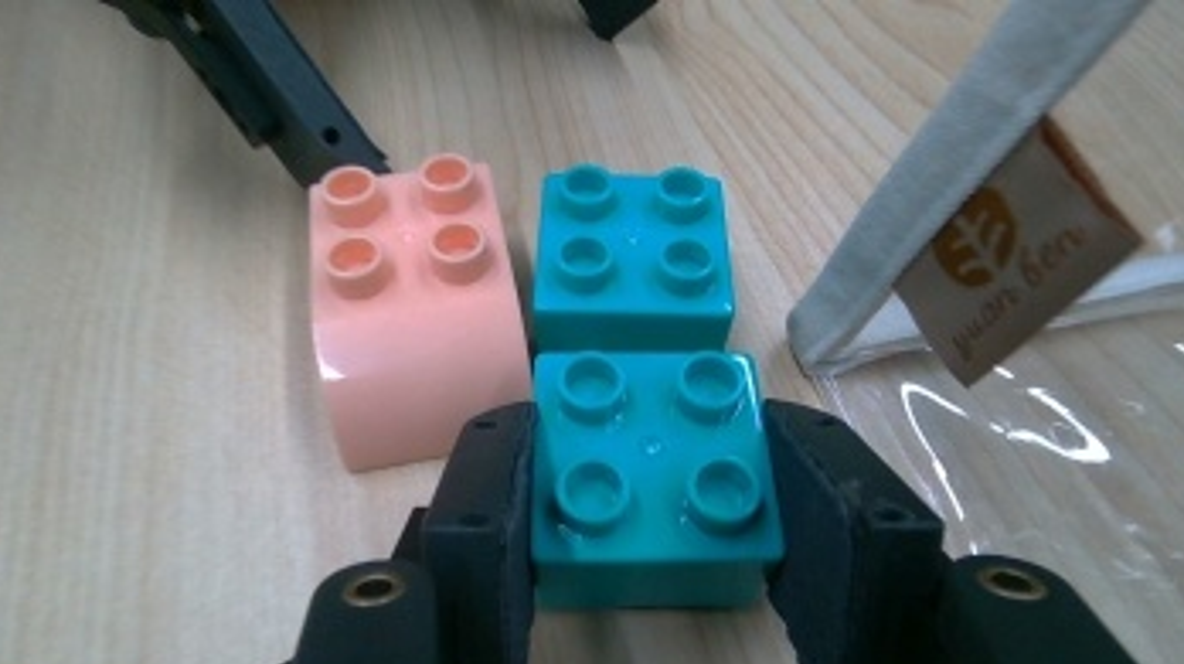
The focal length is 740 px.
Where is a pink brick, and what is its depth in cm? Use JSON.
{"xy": [413, 308], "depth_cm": 11.1}
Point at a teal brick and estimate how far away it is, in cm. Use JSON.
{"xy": [651, 488], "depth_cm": 8.4}
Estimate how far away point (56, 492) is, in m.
0.116
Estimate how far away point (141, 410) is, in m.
0.125
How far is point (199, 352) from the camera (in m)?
0.132
